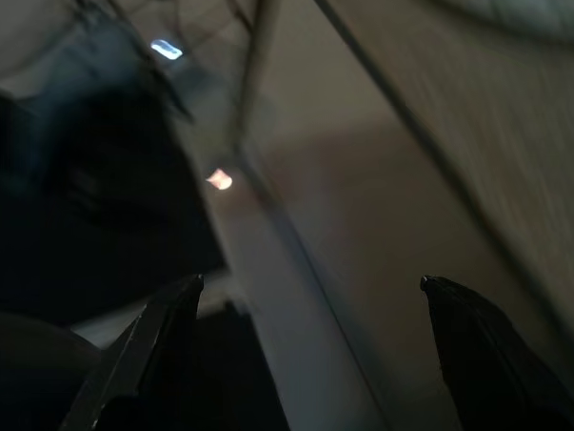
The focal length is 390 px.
measured depth of the spot at pixel (138, 384) (metres) = 0.07
shallower of the spot at pixel (558, 410) and the spot at pixel (449, 382) = spot at pixel (558, 410)
depth reading for the spot at pixel (470, 415) (metres) = 0.08
the spot at pixel (558, 410)–the spot at pixel (138, 384) distance (metres) = 0.07
